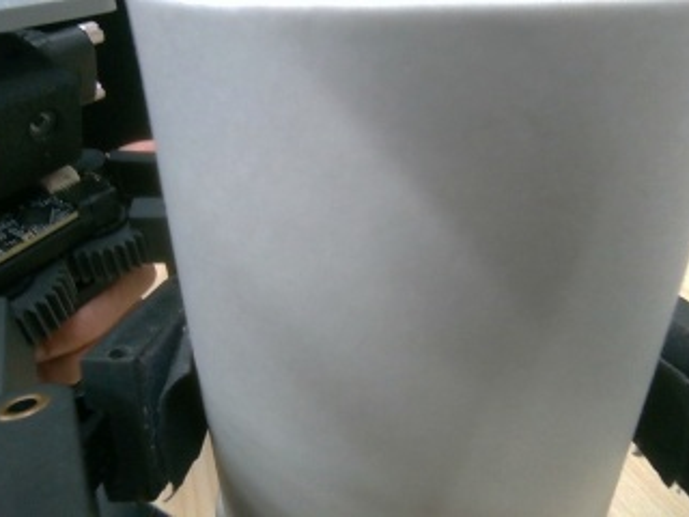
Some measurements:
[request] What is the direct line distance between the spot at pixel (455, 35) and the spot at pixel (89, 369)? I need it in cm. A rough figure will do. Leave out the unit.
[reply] 6
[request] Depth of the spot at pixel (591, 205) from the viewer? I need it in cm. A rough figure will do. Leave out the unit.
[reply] 4
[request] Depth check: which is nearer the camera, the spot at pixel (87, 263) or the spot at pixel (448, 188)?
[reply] spot at pixel (448, 188)
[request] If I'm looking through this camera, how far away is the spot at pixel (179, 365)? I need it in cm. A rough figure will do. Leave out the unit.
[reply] 7
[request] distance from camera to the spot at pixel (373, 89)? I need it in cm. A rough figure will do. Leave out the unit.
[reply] 4
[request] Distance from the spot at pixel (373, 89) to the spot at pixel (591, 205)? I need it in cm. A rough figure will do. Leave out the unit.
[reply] 2
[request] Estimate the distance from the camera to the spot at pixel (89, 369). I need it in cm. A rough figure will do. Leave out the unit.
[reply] 7
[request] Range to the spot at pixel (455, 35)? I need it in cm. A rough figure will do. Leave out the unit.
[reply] 3
